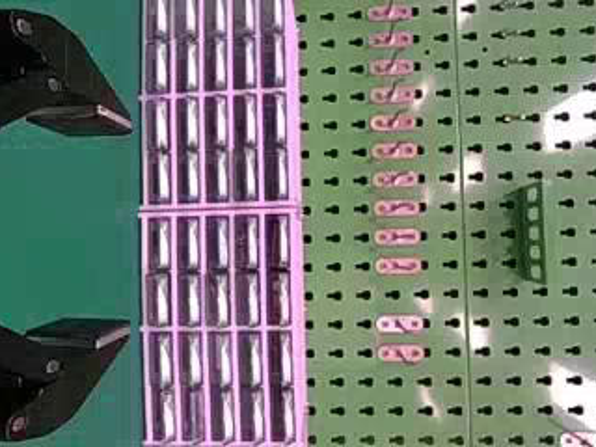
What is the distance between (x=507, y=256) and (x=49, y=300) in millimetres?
662

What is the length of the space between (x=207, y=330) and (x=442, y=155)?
0.478 meters

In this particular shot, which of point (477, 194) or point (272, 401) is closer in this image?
point (272, 401)

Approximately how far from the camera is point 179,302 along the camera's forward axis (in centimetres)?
55.9

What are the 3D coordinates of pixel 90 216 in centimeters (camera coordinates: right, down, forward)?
(-23.8, -0.7, 46.2)

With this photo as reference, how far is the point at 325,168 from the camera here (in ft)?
2.322

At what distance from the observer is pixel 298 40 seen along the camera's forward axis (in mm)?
721

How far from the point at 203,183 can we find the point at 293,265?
17.0cm

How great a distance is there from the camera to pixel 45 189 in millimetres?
393

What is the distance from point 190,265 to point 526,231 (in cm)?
53.3

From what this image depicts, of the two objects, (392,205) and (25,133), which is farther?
(392,205)

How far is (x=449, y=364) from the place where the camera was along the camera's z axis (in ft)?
2.214

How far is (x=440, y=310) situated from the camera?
2.232ft

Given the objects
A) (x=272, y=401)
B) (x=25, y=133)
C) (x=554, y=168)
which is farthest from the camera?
(x=554, y=168)

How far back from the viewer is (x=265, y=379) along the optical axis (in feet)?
1.788

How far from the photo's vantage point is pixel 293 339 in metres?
0.547

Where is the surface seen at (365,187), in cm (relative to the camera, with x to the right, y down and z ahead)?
(11.8, -6.3, 70.0)

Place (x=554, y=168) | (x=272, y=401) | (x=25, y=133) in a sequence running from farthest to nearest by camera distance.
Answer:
(x=554, y=168)
(x=272, y=401)
(x=25, y=133)

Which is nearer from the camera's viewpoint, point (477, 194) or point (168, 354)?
point (168, 354)

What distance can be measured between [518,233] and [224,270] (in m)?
0.490

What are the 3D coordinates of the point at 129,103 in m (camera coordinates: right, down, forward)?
(-0.234, -0.167, 0.561)

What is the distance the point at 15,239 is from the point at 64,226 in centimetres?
6.5

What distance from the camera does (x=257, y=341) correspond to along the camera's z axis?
0.550 meters
